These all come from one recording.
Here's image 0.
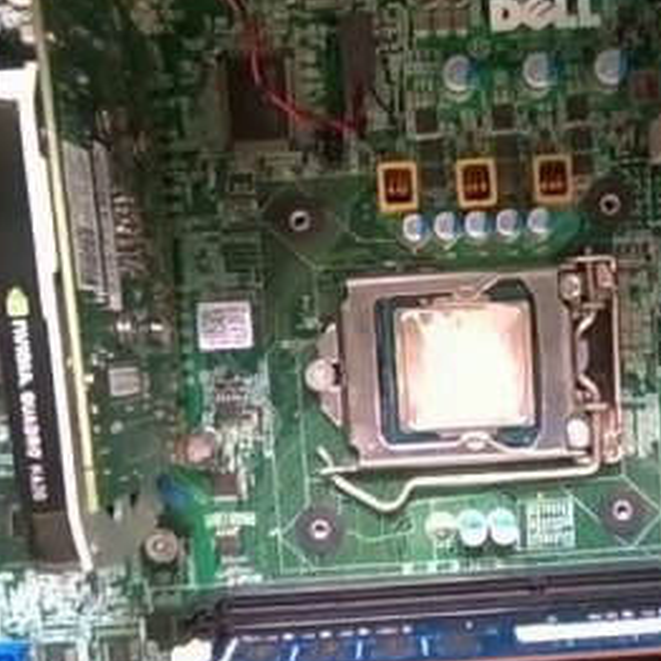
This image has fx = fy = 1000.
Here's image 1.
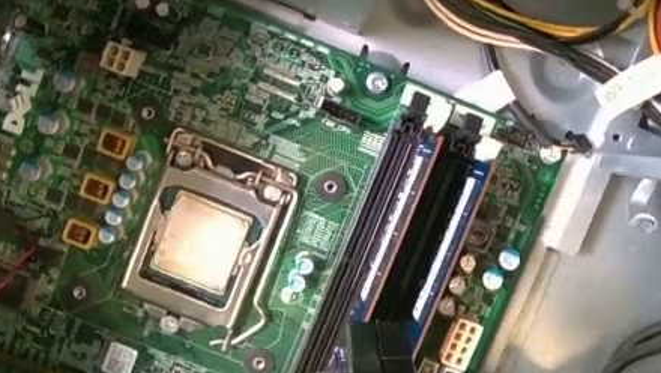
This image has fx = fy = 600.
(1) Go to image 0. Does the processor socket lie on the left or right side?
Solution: Right.
